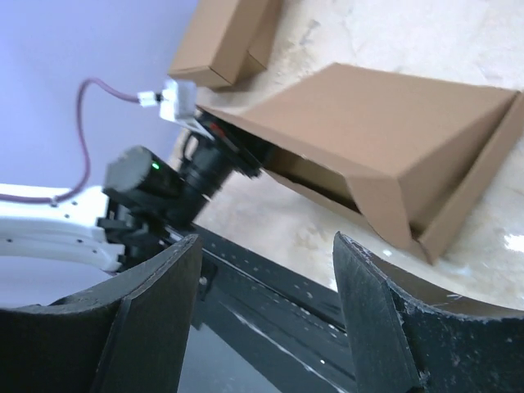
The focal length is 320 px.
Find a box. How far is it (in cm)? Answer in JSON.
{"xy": [226, 45], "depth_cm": 60.7}
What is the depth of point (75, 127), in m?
0.729
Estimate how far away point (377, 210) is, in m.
0.255
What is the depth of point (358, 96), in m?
0.376
